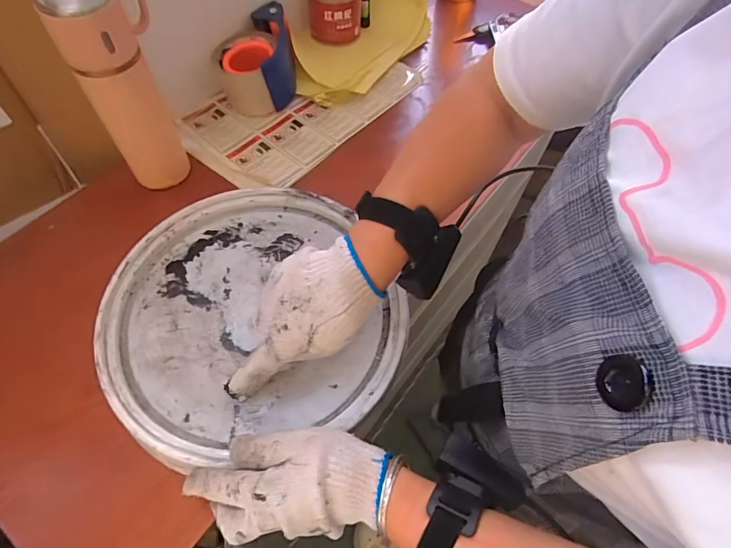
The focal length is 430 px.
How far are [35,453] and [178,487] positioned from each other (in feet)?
0.439

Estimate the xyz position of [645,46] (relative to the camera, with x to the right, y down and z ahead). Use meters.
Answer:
(0.152, -0.124, 0.235)

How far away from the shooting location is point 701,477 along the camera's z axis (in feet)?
0.555

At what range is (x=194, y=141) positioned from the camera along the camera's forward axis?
0.591 metres

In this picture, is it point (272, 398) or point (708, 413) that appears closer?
point (708, 413)

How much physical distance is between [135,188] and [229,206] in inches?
5.48

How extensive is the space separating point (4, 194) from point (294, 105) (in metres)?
0.399

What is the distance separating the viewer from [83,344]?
44.3cm

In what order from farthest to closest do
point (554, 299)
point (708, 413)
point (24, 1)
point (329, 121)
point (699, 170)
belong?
point (329, 121)
point (24, 1)
point (554, 299)
point (699, 170)
point (708, 413)

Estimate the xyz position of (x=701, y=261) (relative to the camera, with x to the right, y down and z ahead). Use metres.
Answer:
(0.137, -0.005, 0.177)

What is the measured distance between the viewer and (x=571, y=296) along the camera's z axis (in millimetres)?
227

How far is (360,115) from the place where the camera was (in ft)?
2.041

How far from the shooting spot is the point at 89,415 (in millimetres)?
403

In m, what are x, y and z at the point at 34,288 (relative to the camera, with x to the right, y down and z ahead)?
(-0.363, 0.016, 0.475)

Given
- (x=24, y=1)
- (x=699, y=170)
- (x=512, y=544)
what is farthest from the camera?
(x=24, y=1)

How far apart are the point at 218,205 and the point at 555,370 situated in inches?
15.60

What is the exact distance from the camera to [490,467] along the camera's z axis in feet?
1.170

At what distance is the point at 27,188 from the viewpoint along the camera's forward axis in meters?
0.579

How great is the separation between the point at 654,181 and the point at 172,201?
1.668 ft

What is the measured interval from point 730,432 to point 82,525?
44.7 centimetres

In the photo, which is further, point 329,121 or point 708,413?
point 329,121

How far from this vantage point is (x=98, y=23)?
373 mm
